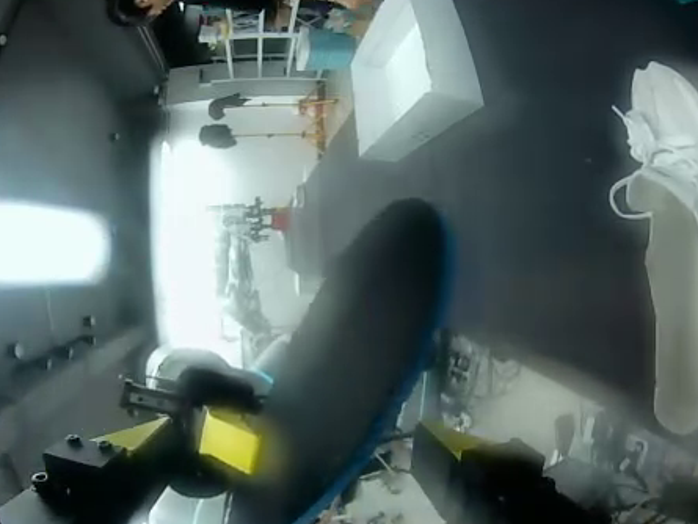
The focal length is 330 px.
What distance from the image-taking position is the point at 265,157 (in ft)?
14.936

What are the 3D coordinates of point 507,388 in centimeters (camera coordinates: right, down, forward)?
(79.0, 57.2, 139.0)

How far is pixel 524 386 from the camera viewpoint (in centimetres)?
127.9

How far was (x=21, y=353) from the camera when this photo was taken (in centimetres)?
176.8

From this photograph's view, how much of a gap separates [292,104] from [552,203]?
5.056 metres

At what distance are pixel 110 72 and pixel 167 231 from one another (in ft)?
8.207

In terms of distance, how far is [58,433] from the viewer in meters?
1.962

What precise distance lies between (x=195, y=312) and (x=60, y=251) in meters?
2.105

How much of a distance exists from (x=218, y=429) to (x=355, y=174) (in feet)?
3.641

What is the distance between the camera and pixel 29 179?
6.286 feet

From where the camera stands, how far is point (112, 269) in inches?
141.41

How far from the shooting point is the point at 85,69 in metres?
2.455

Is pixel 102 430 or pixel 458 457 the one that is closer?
pixel 458 457

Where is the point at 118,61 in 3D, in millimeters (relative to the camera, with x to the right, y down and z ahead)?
(-2896, -2890, 3064)

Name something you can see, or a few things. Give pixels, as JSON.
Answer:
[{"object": "insole", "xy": [356, 352]}, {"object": "shoe", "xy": [694, 273]}, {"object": "white box", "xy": [419, 58]}]

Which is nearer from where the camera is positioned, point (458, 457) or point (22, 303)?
point (458, 457)

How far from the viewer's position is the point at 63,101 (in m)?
2.230

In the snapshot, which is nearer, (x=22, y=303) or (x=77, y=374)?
(x=22, y=303)
